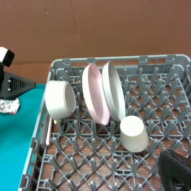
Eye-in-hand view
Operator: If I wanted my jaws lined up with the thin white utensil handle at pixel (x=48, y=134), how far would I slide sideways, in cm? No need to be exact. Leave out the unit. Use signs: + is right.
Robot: -9
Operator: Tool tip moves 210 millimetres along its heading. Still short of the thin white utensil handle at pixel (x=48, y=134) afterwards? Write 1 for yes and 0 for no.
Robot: 1
